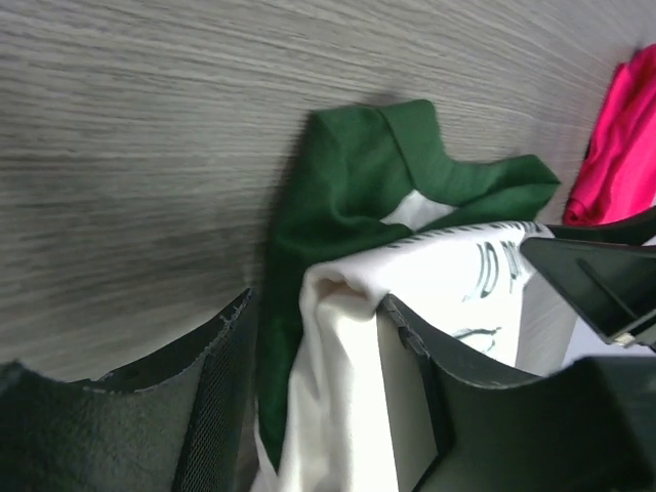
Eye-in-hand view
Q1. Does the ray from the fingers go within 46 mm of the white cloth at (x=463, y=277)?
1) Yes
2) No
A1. 2

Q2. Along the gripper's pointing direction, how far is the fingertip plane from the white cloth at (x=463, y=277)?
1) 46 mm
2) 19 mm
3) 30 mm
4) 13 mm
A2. 3

